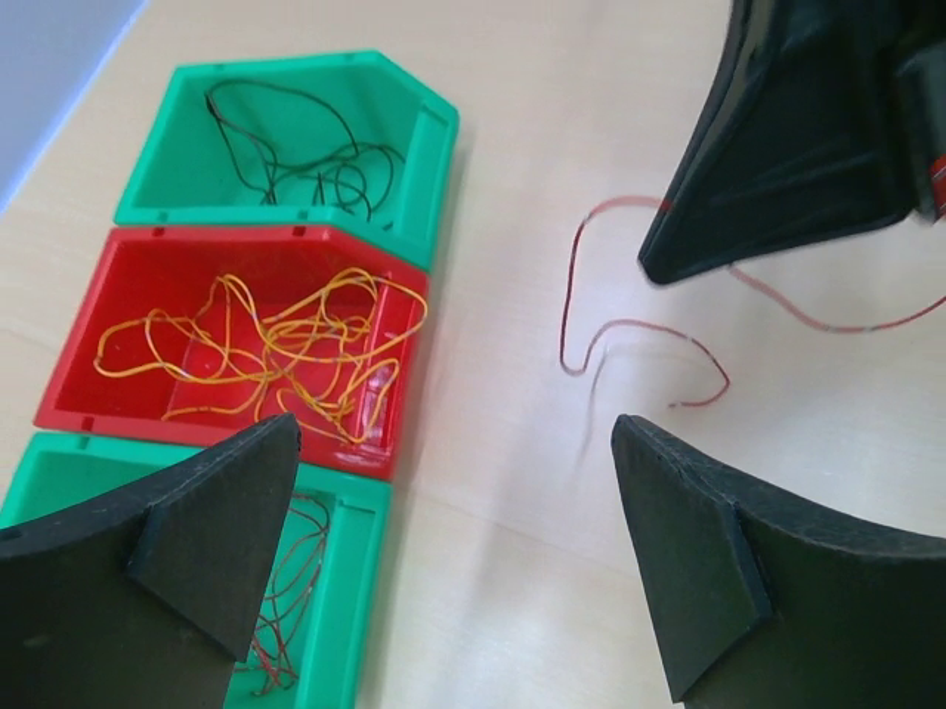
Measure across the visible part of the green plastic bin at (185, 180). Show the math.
Actual size ≈ 18.3 cm
Edge pixels: (153, 125), (447, 167)
Size in the image = √((447 − 153)² + (167 − 125)²) = 297 px
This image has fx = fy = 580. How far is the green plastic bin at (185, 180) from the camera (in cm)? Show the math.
Distance = focal length × actual size / size in the image = 580 × 18.3 / 297 = 35.7 cm
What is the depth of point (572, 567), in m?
0.291
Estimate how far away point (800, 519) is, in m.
0.079
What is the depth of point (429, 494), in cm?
31.9
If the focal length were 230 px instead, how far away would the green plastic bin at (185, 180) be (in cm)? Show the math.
Distance = focal length × actual size / size in the image = 230 × 18.3 / 297 = 14.2 cm
